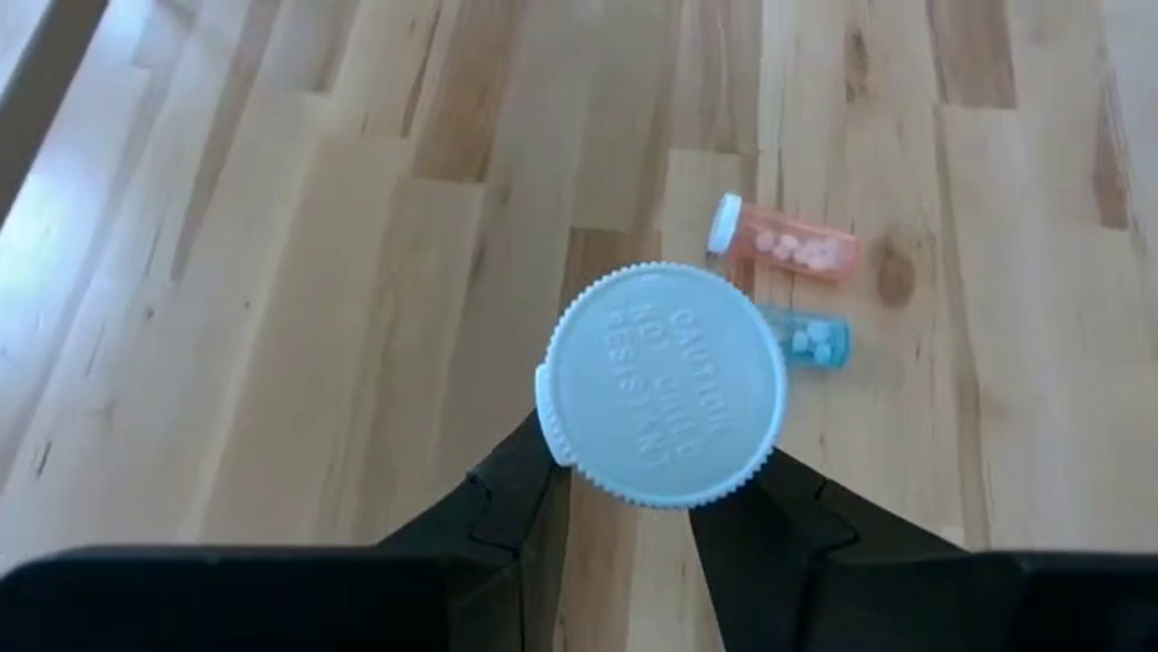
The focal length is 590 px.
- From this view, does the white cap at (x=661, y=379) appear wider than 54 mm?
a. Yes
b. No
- b
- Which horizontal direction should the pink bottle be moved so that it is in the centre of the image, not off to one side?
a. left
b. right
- a
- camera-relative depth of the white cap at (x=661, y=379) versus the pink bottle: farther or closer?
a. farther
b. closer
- b
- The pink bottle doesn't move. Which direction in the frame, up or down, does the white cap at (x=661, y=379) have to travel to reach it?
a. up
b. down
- a
